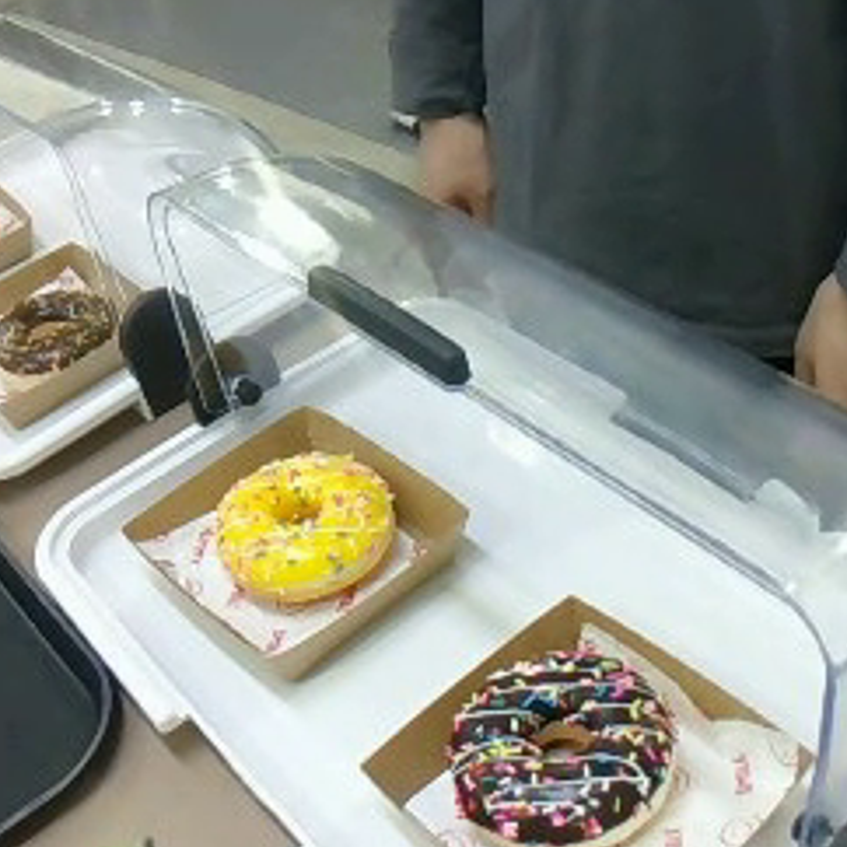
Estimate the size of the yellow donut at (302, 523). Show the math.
Real size: about 9.3 cm
Edges: (218, 530), (393, 530)
Apparent size = 393 - 218 = 175 px
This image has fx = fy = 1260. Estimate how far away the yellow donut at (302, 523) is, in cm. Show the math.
Depth = focal length * real size / apparent size = 1260 * 9.3 / 175 = 67.0 cm
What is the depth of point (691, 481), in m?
0.393
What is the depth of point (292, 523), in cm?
64.2
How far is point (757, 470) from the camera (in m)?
0.398
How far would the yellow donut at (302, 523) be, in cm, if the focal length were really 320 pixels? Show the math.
Depth = focal length * real size / apparent size = 320 * 9.3 / 175 = 17.0 cm
